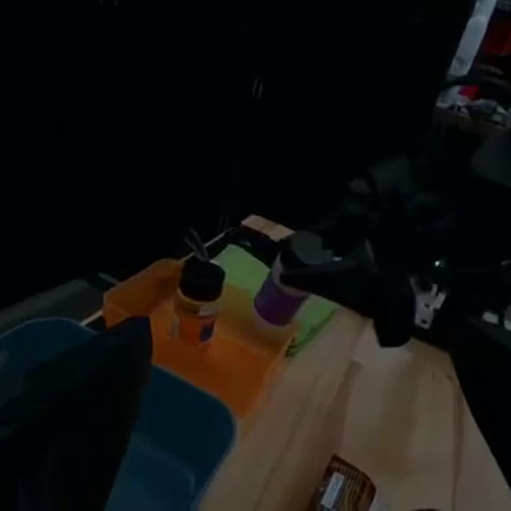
Q: What is the fingertip distance to the orange label @ (193, 327)?
A. 31.4 inches B. 15.0 inches
A: B
Q: how far ahead of the gripper tips is the dark-lidded jar @ (277, 288) along its axis
A. 11.9 inches B. 25.7 inches
A: A
